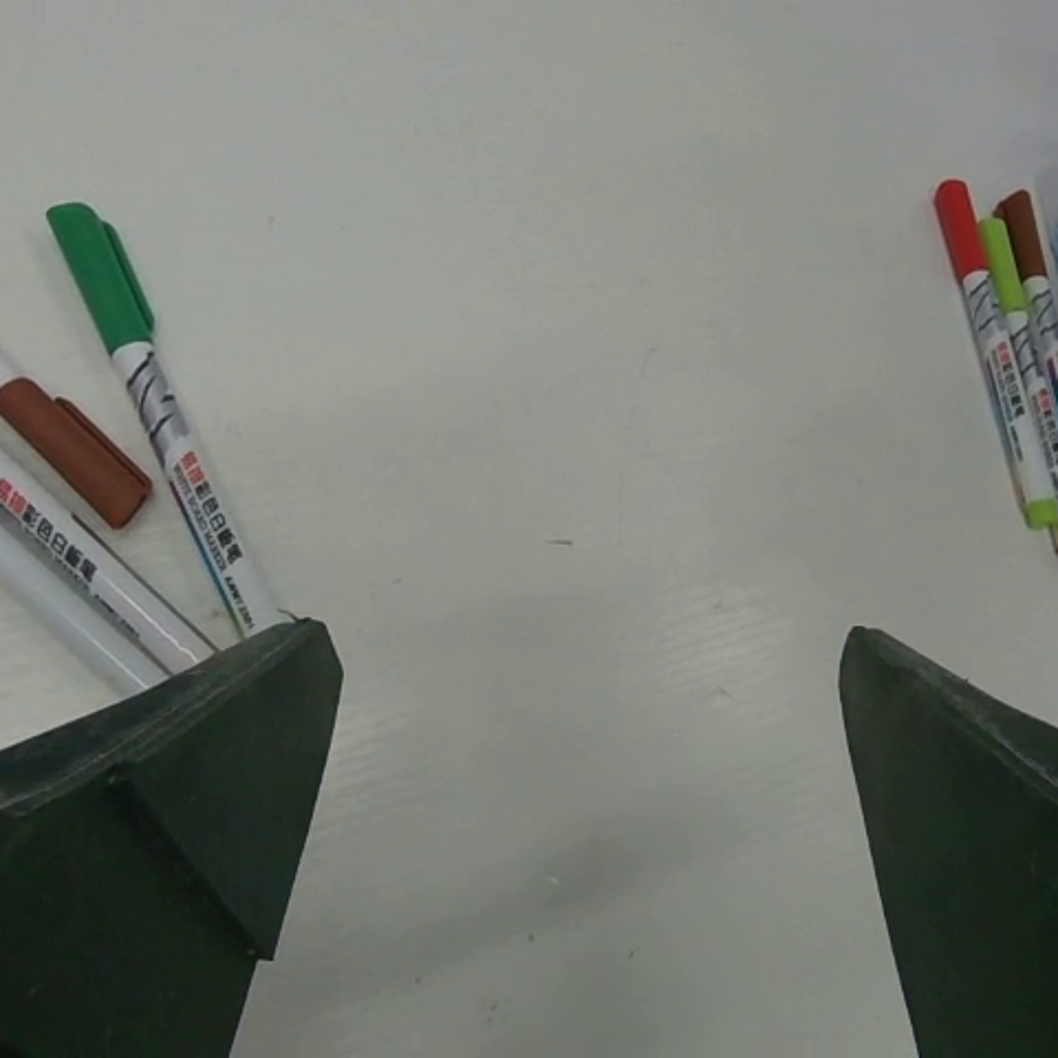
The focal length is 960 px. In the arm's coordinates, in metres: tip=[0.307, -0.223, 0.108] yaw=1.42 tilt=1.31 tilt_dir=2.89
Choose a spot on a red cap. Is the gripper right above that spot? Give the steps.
Red cap: pixel (955, 197)
Where the gripper would land: (455, 756)
Offset right in the image ≈ 0.174 m
Offset up in the image ≈ 0.223 m
Image right, in the arm's axes = (cos(yaw), sin(yaw)) = (cos(1.42), sin(1.42)) = (0.150, 0.989)
Image up, in the arm's axes = (-sin(yaw), cos(yaw)) = (-0.989, 0.150)
Move = offset right × image right + offset up × image up = 0.174 × (0.150, 0.989) + 0.223 × (-0.989, 0.150) = (-0.194, 0.206) m
Target = tip + move = (0.307, -0.223) + (-0.194, 0.206) = (0.113, -0.017) m
Length of the move = √((-0.194)² + 0.206²) = 0.283 m
Lined up (within 0.02 m)? 0.283 ≥ 0.02, so no
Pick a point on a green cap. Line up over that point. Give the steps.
Green cap: pixel (84, 232)
Where the gripper would land: (455, 756)
Offset right in the image ≈ -0.106 m
Offset up in the image ≈ 0.118 m
Image right, in the arm's axes = (cos(yaw), sin(yaw)) = (cos(1.42), sin(1.42)) = (0.150, 0.989)
Image up, in the arm's axes = (-sin(yaw), cos(yaw)) = (-0.989, 0.150)
Move = offset right × image right + offset up × image up = -0.106 × (0.150, 0.989) + 0.118 × (-0.989, 0.150) = (-0.133, -0.087) m
Target = tip + move = (0.307, -0.223) + (-0.133, -0.087) = (0.174, -0.310) m
Length of the move = √((-0.133)² + (-0.087)²) = 0.159 m
Lined up to begin with (within 0.02 m)? 0.159 ≥ 0.02, so no
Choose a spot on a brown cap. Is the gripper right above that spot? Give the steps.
Brown cap: pixel (47, 419)
Where the gripper would land: (455, 756)
Offset right in the image ≈ -0.103 m
Offset up in the image ≈ 0.067 m
Image right, in the arm's axes = (cos(yaw), sin(yaw)) = (cos(1.42), sin(1.42)) = (0.150, 0.989)
Image up, in the arm's axes = (-sin(yaw), cos(yaw)) = (-0.989, 0.150)
Move = offset right × image right + offset up × image up = -0.103 × (0.150, 0.989) + 0.067 × (-0.989, 0.150) = (-0.082, -0.092) m
Target = tip + move = (0.307, -0.223) + (-0.082, -0.092) = (0.225, -0.315) m
Length of the move = √((-0.082)² + (-0.092)²) = 0.123 m
Lined up (within 0.02 m)? 0.123 ≥ 0.02, so no
